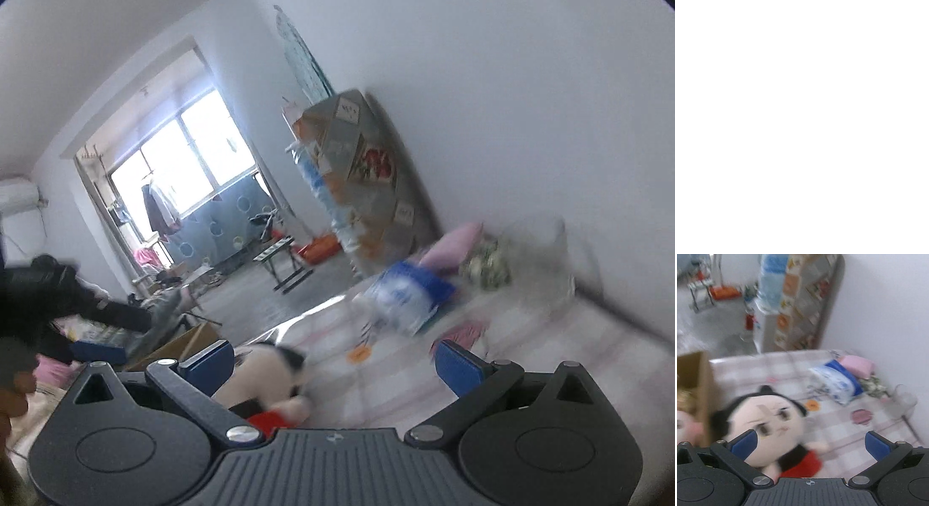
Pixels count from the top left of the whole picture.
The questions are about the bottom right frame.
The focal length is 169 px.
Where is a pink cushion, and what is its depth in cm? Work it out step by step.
Location: (858, 364)
Endpoints: (837, 360), (874, 372)
Apparent size = √((874 - 837)² + (372 - 360)²) = 39 px
Actual size ≈ 12.1 cm
Distance from the camera = focal length · actual size / apparent size = 169 · 12.1 / 39 = 52.4 cm
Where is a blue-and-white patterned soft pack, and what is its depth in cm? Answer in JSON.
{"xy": [838, 384], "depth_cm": 40.8}
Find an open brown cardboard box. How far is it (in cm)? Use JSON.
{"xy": [696, 370], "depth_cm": 32.8}
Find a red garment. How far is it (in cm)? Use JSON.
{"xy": [804, 466], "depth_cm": 23.7}
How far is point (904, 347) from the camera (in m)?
0.42
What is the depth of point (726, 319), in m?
1.36
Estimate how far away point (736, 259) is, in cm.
152.3
